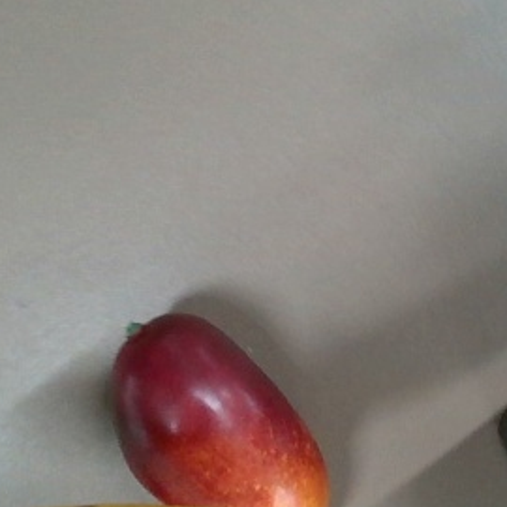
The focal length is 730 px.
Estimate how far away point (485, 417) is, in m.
0.333
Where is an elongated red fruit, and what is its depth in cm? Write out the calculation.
Position in the image: (211, 436)
Opposite edges: (116, 397), (310, 433)
Apparent size = √((310 − 116)² + (433 − 397)²) = 197 px
True size ≈ 7.8 cm
Depth = focal length × true size ÷ apparent size = 730 × 7.8 ÷ 197 = 28.9 cm
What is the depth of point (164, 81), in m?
0.303
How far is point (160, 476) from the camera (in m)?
0.281
